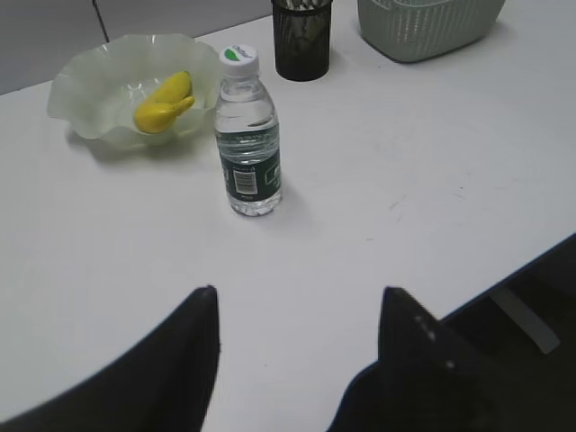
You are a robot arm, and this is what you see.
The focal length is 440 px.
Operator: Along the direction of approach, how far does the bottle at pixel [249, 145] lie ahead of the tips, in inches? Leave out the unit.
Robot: 11.1
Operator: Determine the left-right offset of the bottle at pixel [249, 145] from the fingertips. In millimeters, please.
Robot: left 39
